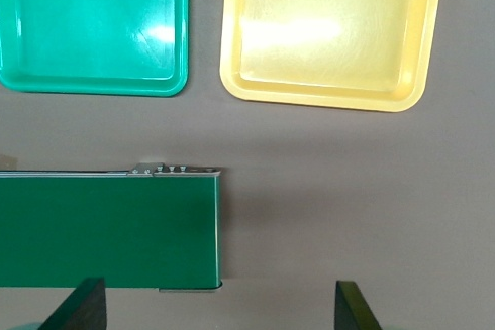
What distance along the pointing axis separates the jaws from the long dark-green conveyor belt located at (66, 227)? [metres] -> 0.323 meters
Compute the depth of the yellow tray located at (332, 5) in camera coordinates. [metres] -> 0.511 meters
Teleop check: in the wrist view, should I jog up or down to line up with the yellow tray located at (332, 5), and how far? [metres] -> 0.205 meters up
How far is the long dark-green conveyor belt located at (66, 227) laterally from where the fingertips are? [metres] -> 0.219 meters left
The yellow tray located at (332, 5) sits on which side of the fingers, left or right? -> right
